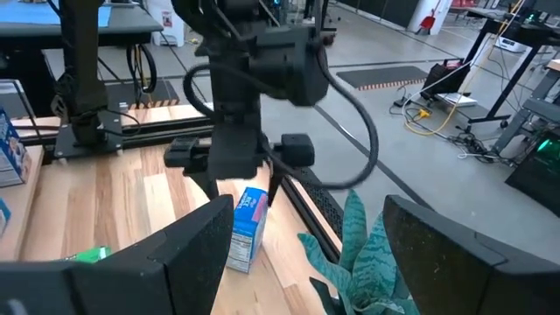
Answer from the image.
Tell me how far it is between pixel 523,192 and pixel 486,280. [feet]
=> Approx. 8.9 feet
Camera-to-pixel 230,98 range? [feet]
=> Approx. 1.0 feet
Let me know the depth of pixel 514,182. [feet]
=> Approx. 7.1 feet
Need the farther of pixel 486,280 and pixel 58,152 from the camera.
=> Pixel 58,152
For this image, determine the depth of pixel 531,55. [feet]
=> Approx. 7.9 feet
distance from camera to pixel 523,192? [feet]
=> Approx. 6.9 feet
